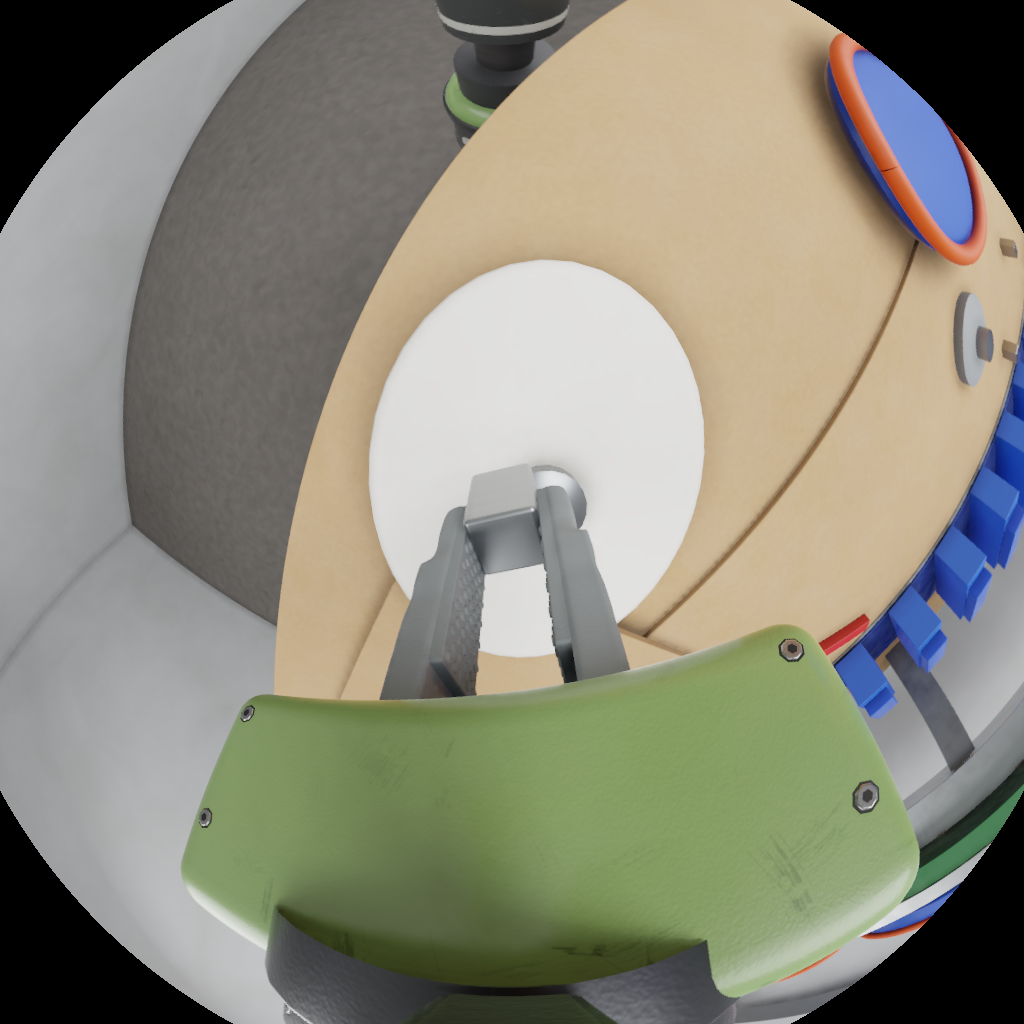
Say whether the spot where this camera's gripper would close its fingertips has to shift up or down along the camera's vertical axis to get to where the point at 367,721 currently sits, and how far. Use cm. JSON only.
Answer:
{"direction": "down", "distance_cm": 3.6}

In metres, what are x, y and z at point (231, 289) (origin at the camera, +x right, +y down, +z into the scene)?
(-0.944, -0.749, 0.743)

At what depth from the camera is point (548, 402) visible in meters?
0.167

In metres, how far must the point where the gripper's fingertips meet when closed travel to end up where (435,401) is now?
0.065

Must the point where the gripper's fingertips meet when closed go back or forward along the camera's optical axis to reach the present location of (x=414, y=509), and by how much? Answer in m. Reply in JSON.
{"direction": "forward", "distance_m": 0.042}

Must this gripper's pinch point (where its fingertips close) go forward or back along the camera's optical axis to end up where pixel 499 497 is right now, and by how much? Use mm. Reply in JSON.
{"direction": "back", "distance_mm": 29}

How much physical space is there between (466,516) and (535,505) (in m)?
0.022

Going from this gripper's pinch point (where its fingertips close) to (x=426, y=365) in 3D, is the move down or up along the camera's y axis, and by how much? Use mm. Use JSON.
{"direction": "up", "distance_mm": 67}

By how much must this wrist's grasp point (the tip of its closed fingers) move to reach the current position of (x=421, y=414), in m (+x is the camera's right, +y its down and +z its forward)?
(-0.044, -0.045, 0.020)

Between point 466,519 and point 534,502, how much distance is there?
0.022 metres

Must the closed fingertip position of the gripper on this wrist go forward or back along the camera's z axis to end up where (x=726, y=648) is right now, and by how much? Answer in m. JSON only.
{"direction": "back", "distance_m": 0.105}

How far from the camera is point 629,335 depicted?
15.2 centimetres

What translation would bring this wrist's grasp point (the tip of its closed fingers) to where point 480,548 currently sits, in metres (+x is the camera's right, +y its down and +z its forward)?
(-0.010, 0.016, -0.032)

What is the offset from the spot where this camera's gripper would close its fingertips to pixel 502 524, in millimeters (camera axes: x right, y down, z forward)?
(-2, 8, -37)

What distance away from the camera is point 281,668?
36.5cm

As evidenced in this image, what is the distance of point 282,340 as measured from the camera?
0.858 metres

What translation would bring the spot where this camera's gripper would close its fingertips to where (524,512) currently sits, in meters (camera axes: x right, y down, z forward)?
(0.004, 0.004, -0.039)

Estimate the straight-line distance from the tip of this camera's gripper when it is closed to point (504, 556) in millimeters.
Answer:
35

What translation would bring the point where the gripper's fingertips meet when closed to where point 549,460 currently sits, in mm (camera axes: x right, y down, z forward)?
(20, -23, 34)

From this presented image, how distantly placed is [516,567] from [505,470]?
1.49 inches
